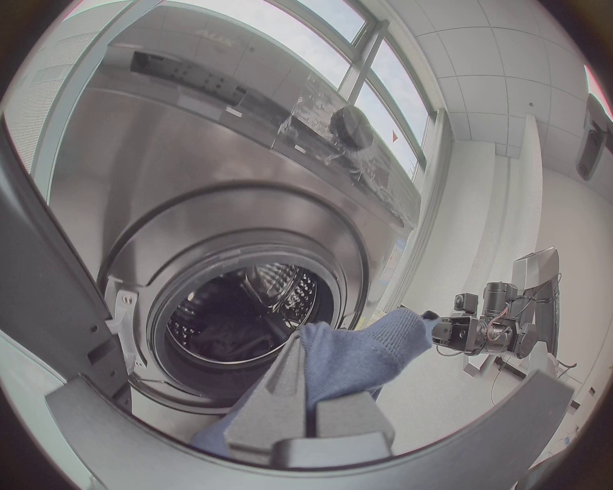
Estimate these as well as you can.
Prompt: In three-dimensional space, how far apart are the point at (315, 270) and the point at (194, 364)? A rough figure will do.
Response: 29 cm

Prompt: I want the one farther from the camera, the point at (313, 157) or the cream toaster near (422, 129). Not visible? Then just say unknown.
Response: unknown

Prompt: the depth at the point at (396, 168)? A rough figure will do.
Response: 26 cm

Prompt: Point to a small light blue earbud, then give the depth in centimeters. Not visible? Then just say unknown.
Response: unknown

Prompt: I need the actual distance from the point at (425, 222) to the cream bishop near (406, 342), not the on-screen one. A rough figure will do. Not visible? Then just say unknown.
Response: unknown

Prompt: Locate the drum with one point. Not visible? Then just say unknown.
Response: (217, 329)

